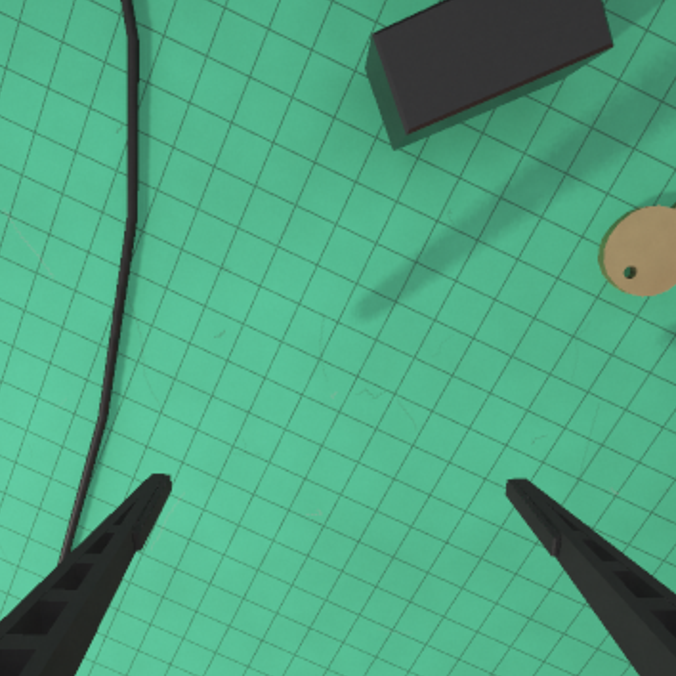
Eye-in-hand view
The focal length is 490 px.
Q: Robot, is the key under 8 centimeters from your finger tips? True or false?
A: False
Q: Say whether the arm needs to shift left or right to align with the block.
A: Right
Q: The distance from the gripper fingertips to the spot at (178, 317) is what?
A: 7.8 centimeters
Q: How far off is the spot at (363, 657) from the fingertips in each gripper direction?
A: Right by 1.4 centimeters / down by 9.5 centimeters / forward by 3.5 centimeters
